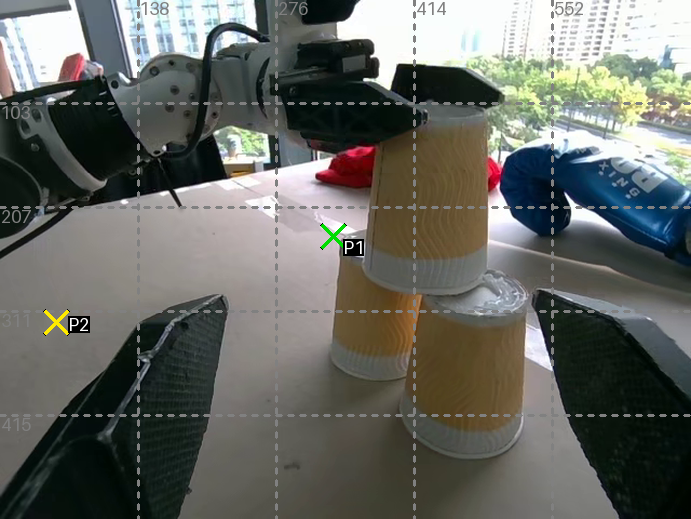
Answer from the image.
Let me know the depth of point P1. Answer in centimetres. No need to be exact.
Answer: 50 centimeters
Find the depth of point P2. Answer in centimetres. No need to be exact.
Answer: 36 centimeters
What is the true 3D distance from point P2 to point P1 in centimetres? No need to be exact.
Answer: 28 centimeters
